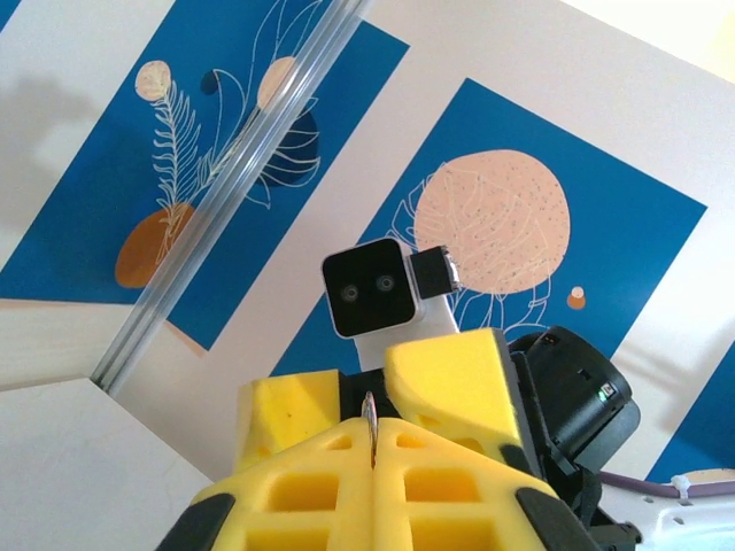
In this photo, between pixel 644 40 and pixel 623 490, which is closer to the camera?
pixel 623 490

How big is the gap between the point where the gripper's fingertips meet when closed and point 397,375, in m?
0.02

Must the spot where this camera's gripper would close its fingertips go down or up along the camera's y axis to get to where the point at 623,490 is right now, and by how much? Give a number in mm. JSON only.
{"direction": "down", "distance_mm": 107}

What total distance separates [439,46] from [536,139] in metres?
0.23

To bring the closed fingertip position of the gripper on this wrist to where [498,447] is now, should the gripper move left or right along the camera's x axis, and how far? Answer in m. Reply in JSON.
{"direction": "right", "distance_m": 0.031}

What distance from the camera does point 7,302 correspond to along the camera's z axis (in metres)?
0.53

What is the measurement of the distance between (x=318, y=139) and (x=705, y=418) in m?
0.72

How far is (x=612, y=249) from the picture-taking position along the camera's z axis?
0.68 m

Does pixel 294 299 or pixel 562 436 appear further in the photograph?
pixel 294 299

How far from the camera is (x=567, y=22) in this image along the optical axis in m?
0.72

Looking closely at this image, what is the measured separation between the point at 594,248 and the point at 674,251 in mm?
113

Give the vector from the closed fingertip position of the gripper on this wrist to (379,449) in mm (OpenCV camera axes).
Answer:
(0, -5, -17)

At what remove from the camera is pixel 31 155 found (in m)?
0.45

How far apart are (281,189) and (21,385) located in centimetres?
47.1

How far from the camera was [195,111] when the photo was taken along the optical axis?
62.0 centimetres

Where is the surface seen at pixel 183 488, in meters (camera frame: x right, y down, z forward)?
(-0.252, 0.291, 0.610)

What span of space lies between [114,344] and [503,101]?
0.76m

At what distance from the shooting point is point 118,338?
75.2 cm

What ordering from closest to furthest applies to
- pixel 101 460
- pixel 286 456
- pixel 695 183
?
pixel 286 456, pixel 101 460, pixel 695 183

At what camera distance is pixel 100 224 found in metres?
0.58

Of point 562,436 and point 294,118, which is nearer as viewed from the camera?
point 562,436

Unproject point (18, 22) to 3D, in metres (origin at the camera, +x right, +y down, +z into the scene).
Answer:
(-0.298, -0.215, 0.383)

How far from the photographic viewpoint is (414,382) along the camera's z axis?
0.11 m

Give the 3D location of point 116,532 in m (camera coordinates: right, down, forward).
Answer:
(-0.272, 0.278, 0.482)

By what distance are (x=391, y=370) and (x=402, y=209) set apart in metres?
0.64

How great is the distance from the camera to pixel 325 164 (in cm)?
76.1

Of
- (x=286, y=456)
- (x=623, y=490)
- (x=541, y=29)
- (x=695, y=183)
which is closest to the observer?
(x=286, y=456)
